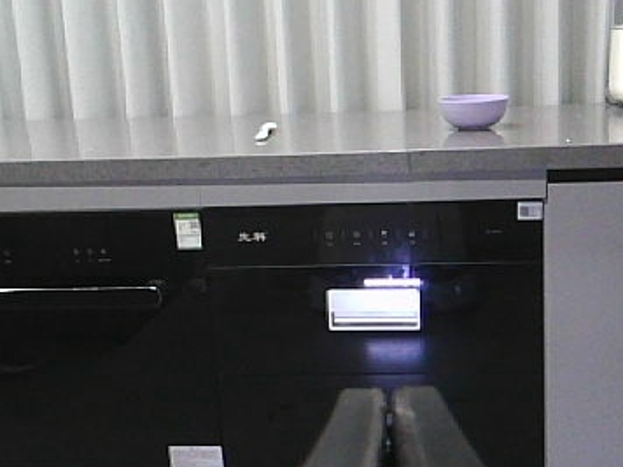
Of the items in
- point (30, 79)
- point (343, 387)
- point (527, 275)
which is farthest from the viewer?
point (30, 79)

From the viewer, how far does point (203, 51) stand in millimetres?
2148

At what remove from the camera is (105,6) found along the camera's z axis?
2.182m

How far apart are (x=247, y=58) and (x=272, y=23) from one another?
10.2 centimetres

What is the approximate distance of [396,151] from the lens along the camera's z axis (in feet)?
4.710

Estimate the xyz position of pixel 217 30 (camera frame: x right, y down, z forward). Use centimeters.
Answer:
(-22.0, -48.4, 210.8)

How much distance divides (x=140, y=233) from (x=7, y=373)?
38.4cm

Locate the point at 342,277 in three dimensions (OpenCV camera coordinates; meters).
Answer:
(0.054, 0.077, 1.514)

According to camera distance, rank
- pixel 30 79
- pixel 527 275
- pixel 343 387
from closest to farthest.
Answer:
pixel 527 275
pixel 343 387
pixel 30 79

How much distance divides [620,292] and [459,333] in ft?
0.925

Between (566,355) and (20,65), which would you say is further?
(20,65)

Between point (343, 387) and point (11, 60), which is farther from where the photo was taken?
point (11, 60)

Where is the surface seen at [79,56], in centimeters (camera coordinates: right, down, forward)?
(-55.6, -42.9, 218.0)

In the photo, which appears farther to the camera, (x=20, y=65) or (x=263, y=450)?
(x=20, y=65)

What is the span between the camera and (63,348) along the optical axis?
5.383ft

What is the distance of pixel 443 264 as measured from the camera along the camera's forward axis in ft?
4.841

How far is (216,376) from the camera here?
1.606 metres

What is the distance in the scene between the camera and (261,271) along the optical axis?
153.8 centimetres

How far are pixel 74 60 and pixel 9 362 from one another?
0.834 m

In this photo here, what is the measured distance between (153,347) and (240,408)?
7.63 inches

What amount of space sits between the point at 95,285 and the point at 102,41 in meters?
0.834

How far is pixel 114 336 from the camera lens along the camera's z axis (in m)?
1.618

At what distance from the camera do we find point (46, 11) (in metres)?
2.209
